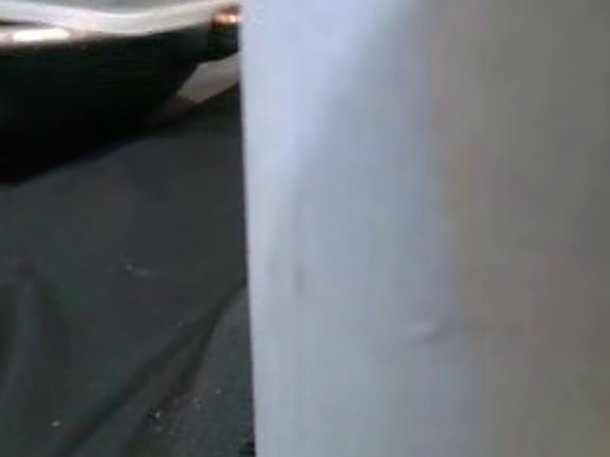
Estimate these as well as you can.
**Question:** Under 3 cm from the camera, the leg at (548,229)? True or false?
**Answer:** false

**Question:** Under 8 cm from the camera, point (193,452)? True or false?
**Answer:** true

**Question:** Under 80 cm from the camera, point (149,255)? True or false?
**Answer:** true

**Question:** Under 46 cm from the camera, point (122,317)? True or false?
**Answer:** true

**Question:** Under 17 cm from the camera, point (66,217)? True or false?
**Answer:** false

